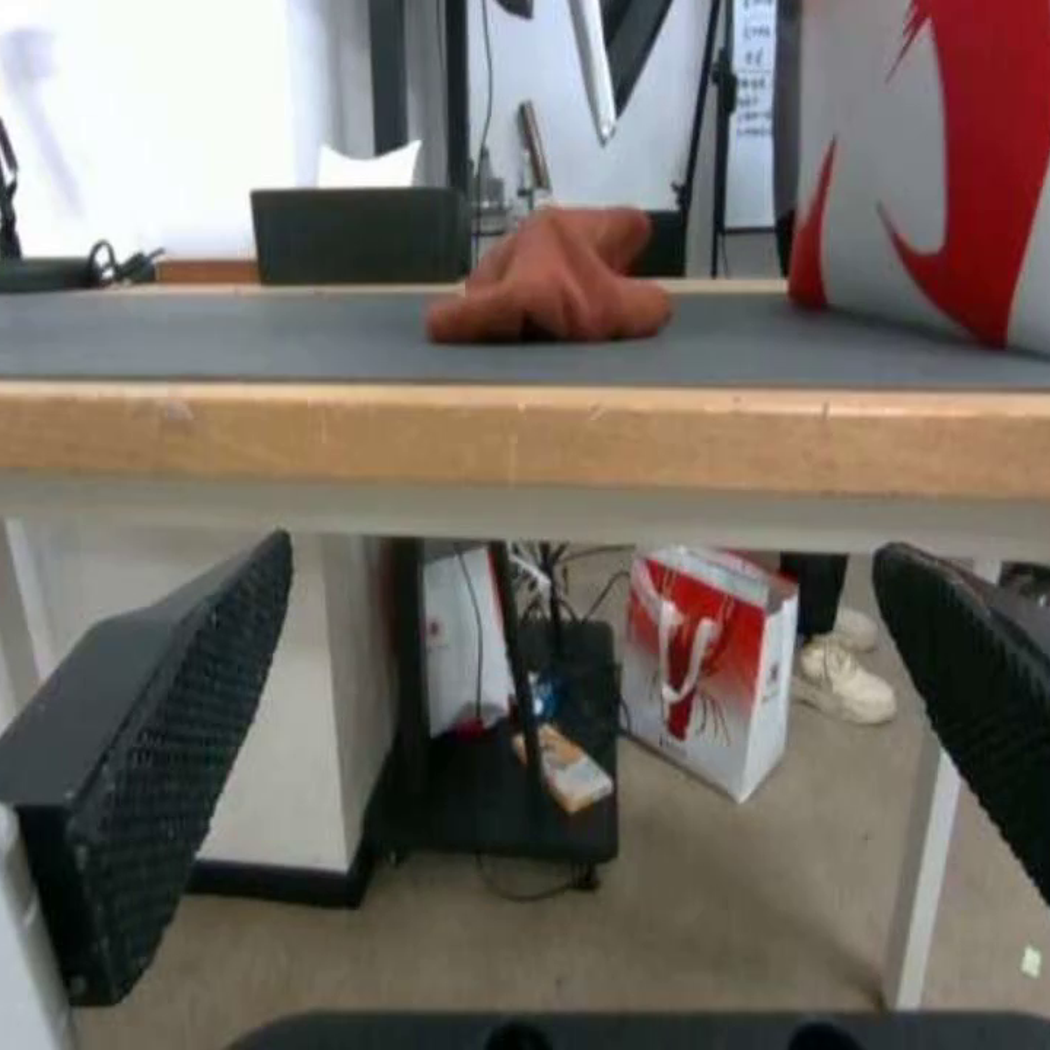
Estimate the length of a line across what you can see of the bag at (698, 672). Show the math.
True size ≈ 32.0 cm
Edge pixels: (622, 666), (788, 681)
Apparent size = √((788 − 622)² + (681 − 666)²) = 167 px
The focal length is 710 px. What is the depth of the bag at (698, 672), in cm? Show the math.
Distance from the camera = focal length × true size ÷ apparent size = 710 × 32.0 ÷ 167 = 136.0 cm
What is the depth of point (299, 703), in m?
1.063
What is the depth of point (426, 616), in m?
1.211
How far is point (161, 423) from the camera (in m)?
0.255
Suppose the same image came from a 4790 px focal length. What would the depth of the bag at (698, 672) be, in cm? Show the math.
Distance from the camera = focal length × true size ÷ apparent size = 4790 × 32.0 ÷ 167 = 917.8 cm
